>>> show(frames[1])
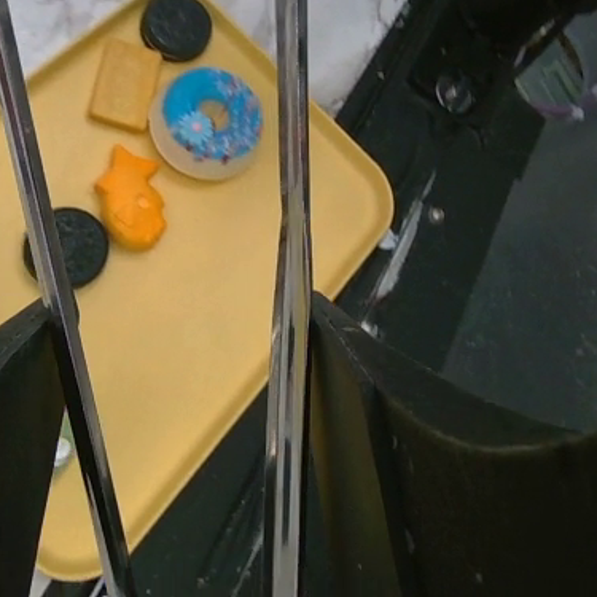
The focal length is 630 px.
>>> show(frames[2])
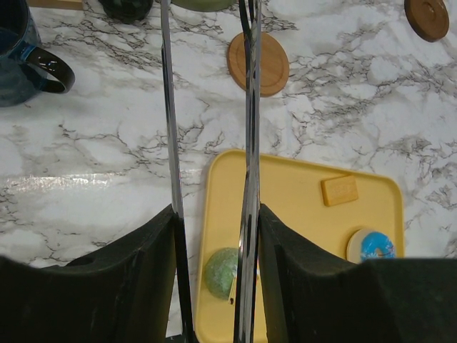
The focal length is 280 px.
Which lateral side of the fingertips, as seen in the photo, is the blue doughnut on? right
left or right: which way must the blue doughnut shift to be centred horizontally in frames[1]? right
